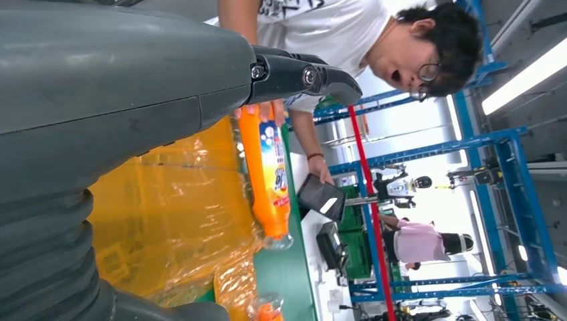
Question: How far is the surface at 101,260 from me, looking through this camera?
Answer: I'd estimate 0.276 m.

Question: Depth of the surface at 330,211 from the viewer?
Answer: Roughly 0.952 m.

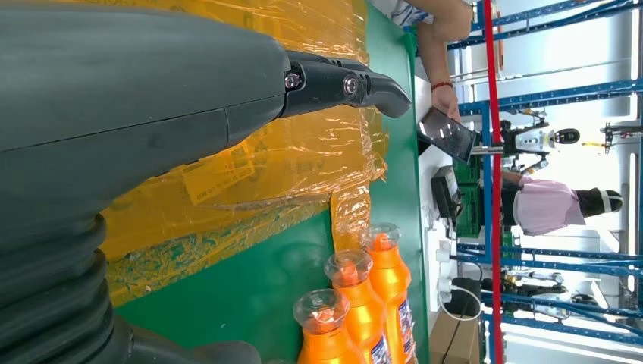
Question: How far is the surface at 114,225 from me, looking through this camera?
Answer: I'd estimate 0.211 m.

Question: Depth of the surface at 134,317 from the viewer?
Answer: Roughly 0.222 m.

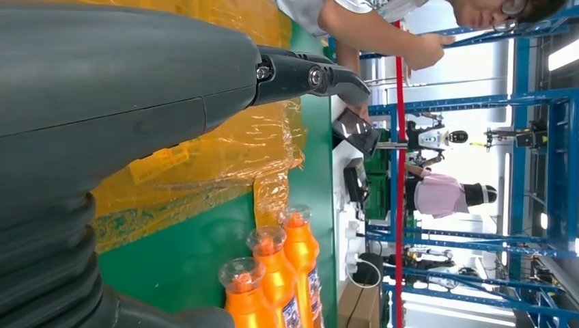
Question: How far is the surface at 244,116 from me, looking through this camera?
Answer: I'd estimate 0.460 m.

